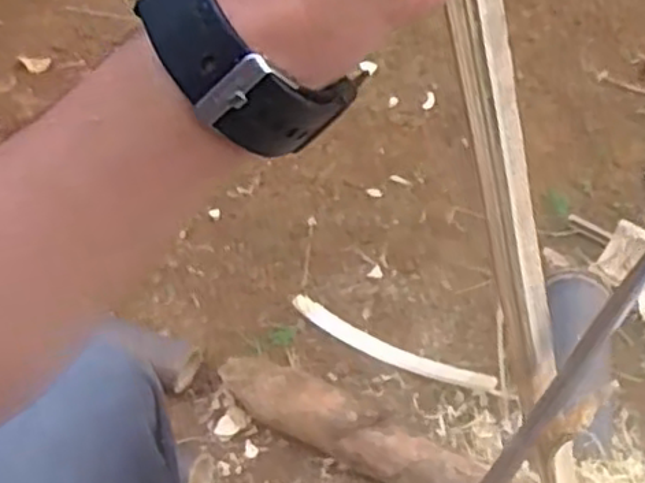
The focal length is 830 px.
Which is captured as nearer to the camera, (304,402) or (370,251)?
(304,402)

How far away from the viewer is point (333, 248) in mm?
1091

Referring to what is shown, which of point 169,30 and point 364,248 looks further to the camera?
point 364,248

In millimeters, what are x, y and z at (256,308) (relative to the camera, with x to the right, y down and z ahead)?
(-79, 85, 1025)

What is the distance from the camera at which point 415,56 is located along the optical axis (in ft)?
4.351

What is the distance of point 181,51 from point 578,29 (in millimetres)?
1264

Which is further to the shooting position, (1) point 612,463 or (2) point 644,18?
(2) point 644,18

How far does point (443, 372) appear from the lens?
36.58 inches

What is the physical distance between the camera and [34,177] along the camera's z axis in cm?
25.0

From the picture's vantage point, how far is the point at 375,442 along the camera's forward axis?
847 millimetres

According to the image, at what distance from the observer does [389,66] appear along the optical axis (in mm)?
1321

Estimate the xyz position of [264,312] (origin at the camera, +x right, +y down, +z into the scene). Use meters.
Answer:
(-0.068, 0.089, 1.016)

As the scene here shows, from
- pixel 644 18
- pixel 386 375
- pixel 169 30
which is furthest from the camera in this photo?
pixel 644 18

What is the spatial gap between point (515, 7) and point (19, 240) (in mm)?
1230

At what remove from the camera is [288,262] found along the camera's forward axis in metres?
1.068

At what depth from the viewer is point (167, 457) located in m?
0.507

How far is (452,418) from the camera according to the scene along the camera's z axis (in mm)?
899

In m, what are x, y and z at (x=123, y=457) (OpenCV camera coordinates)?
(-0.111, 0.123, 0.466)

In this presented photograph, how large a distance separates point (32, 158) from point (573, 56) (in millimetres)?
1201

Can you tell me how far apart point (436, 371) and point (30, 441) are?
55.9 cm

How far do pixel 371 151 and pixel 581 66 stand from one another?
0.377m

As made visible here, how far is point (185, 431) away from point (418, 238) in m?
0.392

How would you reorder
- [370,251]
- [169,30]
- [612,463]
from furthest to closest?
[370,251] > [612,463] > [169,30]
